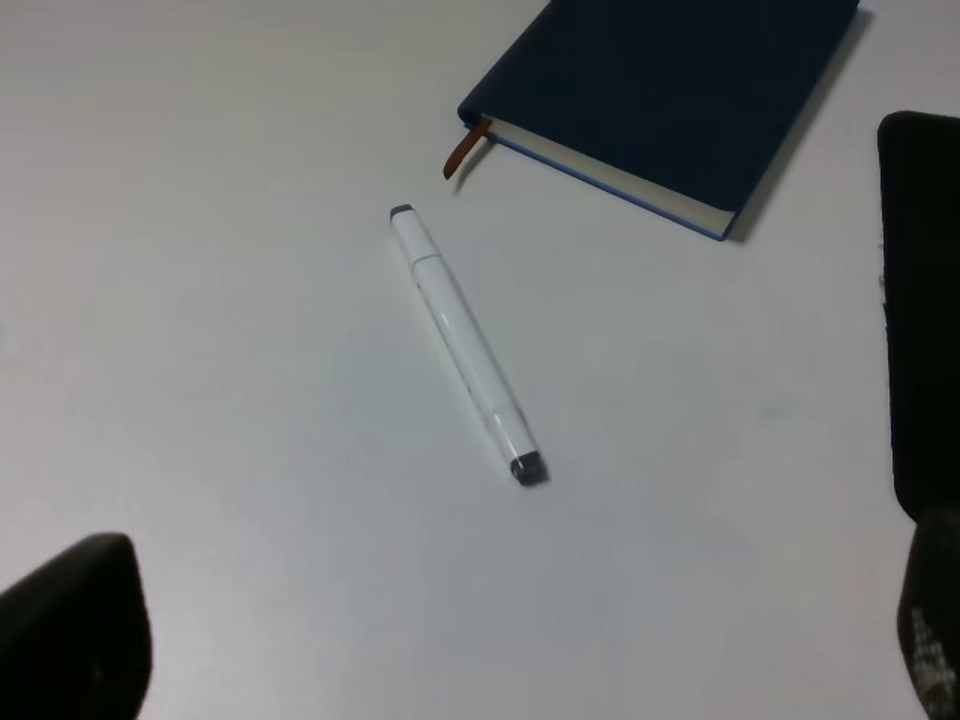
Query: If this photo were printed on thin paper and viewed from the printed side, on which side would the notebook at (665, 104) be: right or left?
Result: Right
Query: If a hook dragged the notebook horizontally until it reached the nearer side edge of the picture, would it move right or left?
Result: Right
